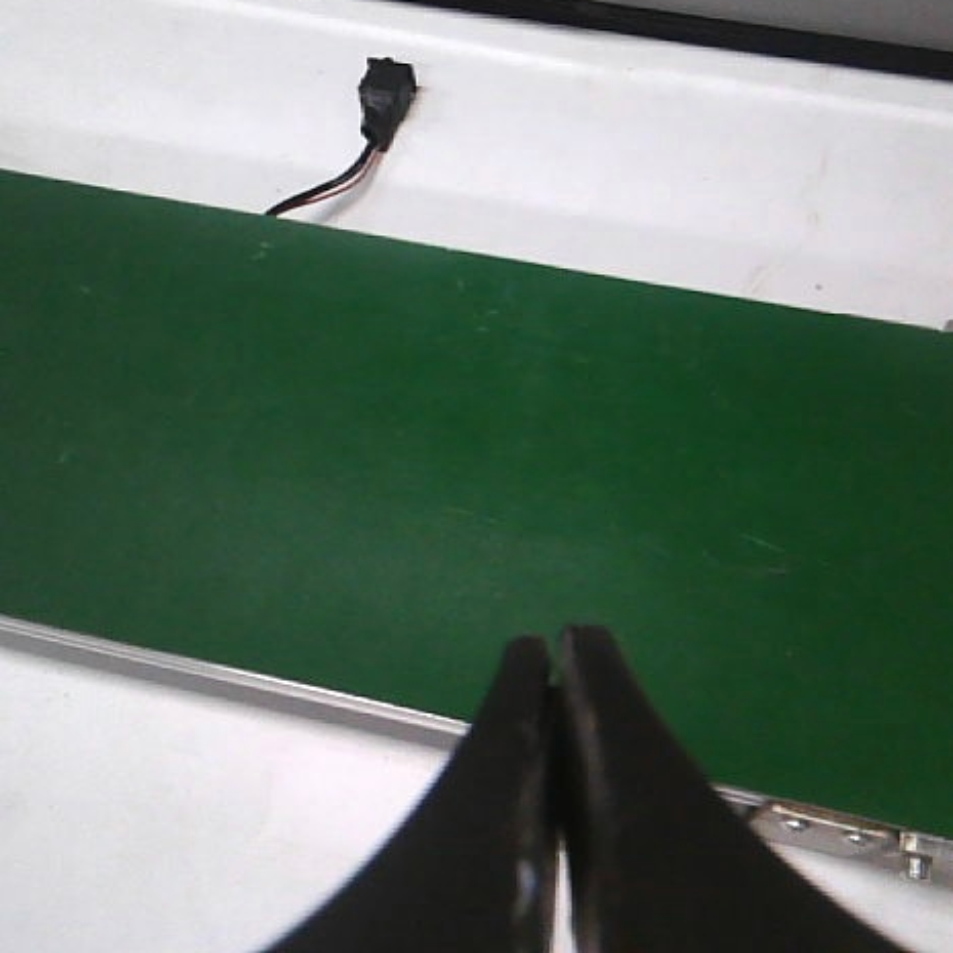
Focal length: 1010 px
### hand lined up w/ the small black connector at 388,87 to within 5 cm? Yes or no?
no

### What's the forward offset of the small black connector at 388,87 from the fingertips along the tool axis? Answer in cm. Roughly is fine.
37 cm

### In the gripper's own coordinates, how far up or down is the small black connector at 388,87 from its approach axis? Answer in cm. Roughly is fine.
6 cm up

